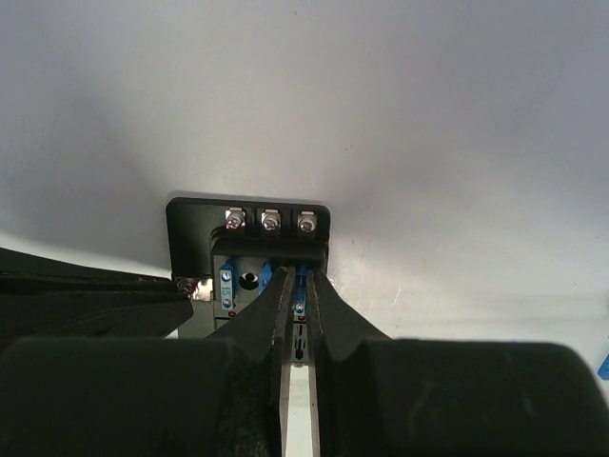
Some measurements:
The surface at (92, 38): more than 0.084 metres from the lens or not?
yes
Is the gap between the camera and the surface at (23, 264) smaller than 0.2 metres?
yes
what is the distance from camera to the surface at (246, 109) minus the distance to the surface at (88, 295)
around 0.022 metres
How far is the surface at (423, 106) from where the picture was taken?
around 0.145 metres
Please report the distance between the lens and the surface at (523, 167).
around 0.154 metres
